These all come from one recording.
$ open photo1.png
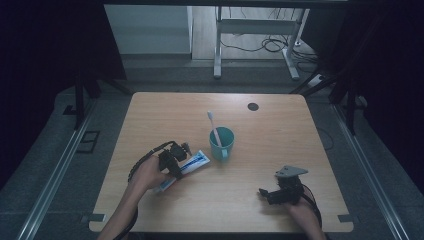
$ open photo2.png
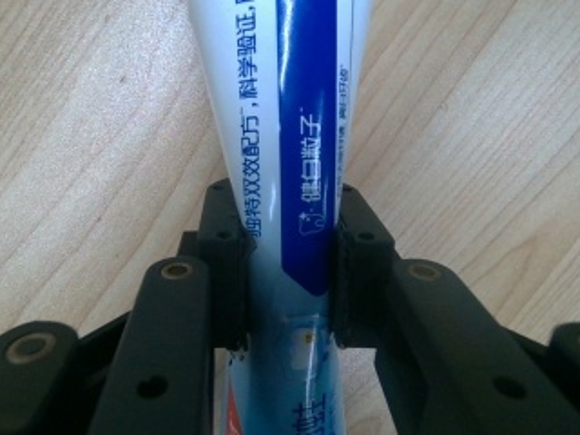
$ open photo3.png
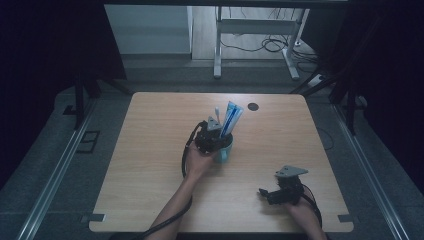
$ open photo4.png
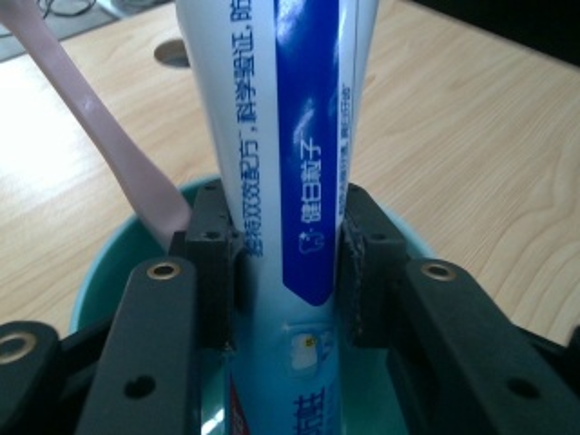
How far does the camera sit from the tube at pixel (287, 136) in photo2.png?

Roughly 7.3 cm from the viewpoint.

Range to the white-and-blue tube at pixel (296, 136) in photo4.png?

It's about 7.3 cm away.

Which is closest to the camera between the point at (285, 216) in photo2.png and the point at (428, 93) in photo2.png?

Closer: the point at (285, 216) in photo2.png

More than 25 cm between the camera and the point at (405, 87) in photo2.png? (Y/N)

N

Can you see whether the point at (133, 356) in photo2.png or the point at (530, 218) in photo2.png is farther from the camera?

The point at (530, 218) in photo2.png, I'd say.

